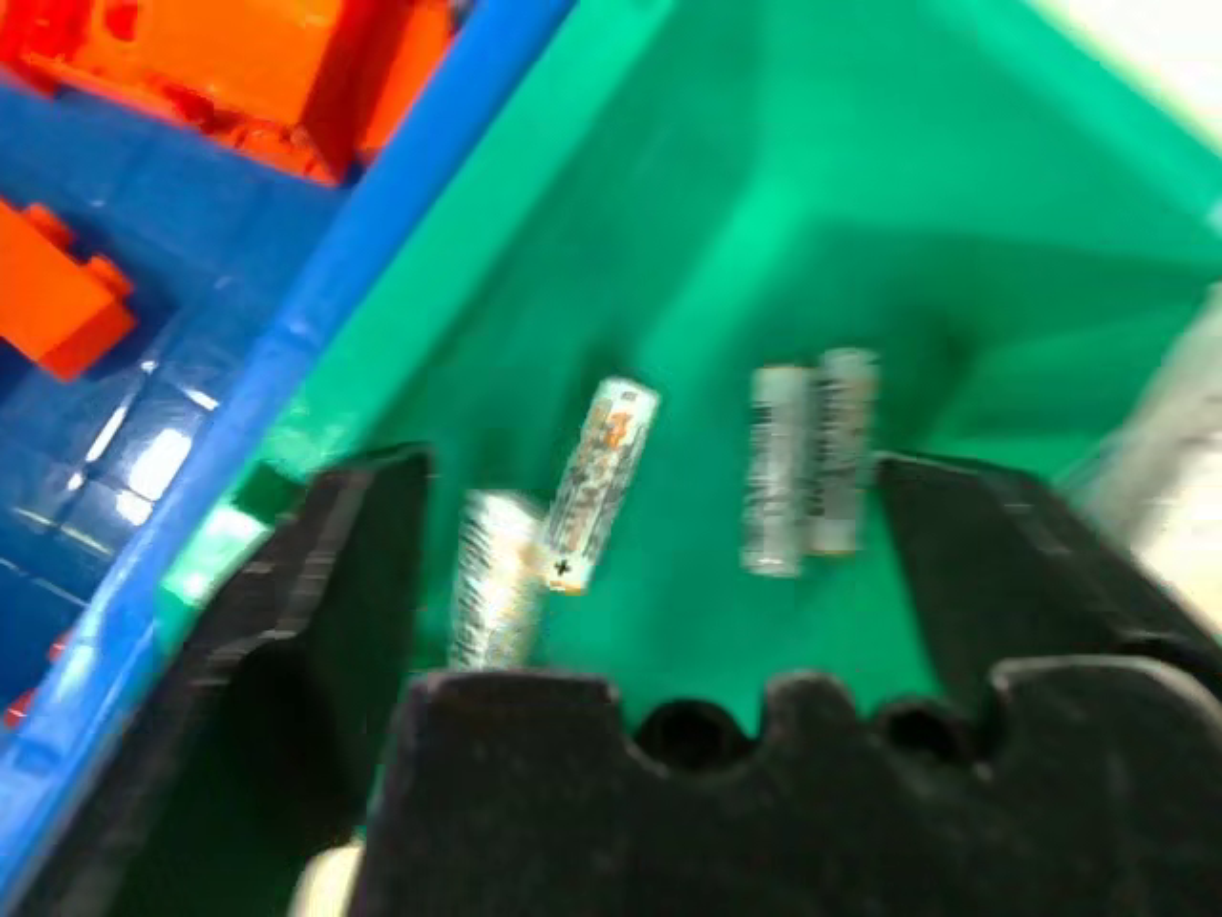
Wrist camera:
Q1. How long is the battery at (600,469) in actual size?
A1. 5.1 centimeters

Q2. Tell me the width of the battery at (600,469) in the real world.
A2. 1.5 centimeters

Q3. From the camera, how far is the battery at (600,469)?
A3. 17.3 centimeters

